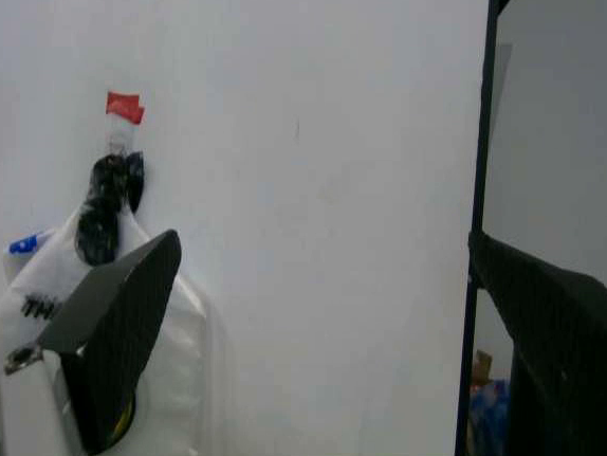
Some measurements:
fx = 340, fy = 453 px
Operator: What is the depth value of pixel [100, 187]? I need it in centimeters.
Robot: 45.6 centimeters
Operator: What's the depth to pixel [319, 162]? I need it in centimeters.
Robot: 47.7 centimeters
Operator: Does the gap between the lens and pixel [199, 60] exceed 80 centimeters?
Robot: no
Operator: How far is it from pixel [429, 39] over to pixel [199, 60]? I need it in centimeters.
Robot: 32.7 centimeters
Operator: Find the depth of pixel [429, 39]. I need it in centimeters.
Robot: 48.2 centimeters
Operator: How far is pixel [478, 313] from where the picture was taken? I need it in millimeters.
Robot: 462 millimeters
